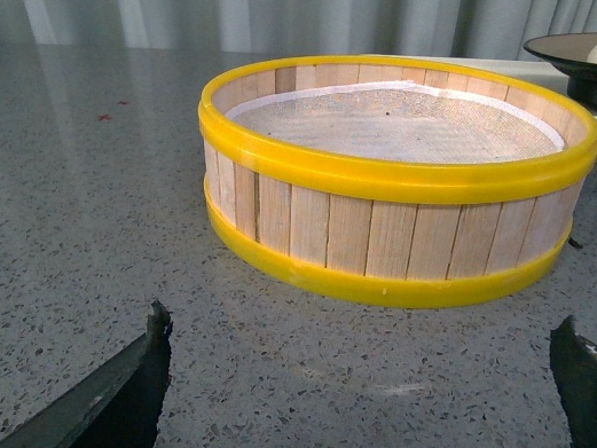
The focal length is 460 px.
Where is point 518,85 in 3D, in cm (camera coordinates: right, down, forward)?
(15.0, -9.4, 31.0)

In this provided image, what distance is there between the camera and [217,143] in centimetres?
21.3

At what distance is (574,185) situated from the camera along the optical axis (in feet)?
0.653

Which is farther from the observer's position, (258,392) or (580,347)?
(258,392)

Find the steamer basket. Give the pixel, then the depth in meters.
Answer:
[395,195], 0.173 meters

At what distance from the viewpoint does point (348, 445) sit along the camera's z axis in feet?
0.464

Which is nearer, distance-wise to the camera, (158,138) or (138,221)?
(138,221)

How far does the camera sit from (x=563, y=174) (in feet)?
0.614

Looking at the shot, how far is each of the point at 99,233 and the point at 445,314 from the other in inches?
7.16

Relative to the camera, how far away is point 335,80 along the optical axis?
1.178ft

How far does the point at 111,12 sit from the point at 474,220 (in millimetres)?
712

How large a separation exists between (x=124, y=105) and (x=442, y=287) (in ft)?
1.229

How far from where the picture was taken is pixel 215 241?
0.800ft

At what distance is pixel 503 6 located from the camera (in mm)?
687

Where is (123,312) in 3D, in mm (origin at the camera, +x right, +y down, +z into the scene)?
(-74, 37, 193)

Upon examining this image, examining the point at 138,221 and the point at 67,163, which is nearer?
the point at 138,221

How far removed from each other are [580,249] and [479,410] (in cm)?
14.3

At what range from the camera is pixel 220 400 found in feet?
0.511
